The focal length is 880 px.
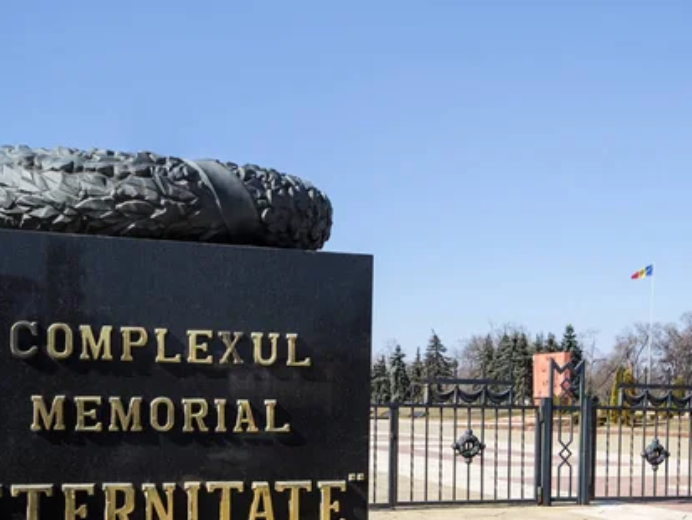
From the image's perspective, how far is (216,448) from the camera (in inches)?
104

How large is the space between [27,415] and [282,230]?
2.98 feet

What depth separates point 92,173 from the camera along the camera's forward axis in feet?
8.46

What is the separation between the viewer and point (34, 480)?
249cm

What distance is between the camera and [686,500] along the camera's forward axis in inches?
412

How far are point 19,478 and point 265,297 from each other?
0.85m

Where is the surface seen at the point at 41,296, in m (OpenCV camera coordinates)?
(-0.86, 0.10, 2.52)

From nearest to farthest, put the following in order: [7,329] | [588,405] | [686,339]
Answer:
[7,329] → [588,405] → [686,339]

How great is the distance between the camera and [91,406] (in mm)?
2545

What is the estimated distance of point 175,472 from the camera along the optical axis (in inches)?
103

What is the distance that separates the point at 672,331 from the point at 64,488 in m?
64.0

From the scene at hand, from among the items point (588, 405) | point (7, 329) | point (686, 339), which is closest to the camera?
point (7, 329)

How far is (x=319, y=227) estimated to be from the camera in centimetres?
286

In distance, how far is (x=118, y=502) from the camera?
100 inches

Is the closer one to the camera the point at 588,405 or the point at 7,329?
the point at 7,329

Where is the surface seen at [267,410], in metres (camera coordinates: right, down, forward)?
(-0.24, 0.46, 2.68)

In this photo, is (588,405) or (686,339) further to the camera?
(686,339)

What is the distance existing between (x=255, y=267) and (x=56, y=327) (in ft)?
1.95

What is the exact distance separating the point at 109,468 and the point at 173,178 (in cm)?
86

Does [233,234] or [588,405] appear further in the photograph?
[588,405]

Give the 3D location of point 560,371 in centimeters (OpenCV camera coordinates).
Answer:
(261, 136, 1053)

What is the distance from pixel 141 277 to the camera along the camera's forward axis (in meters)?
2.61

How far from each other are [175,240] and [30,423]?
66 cm
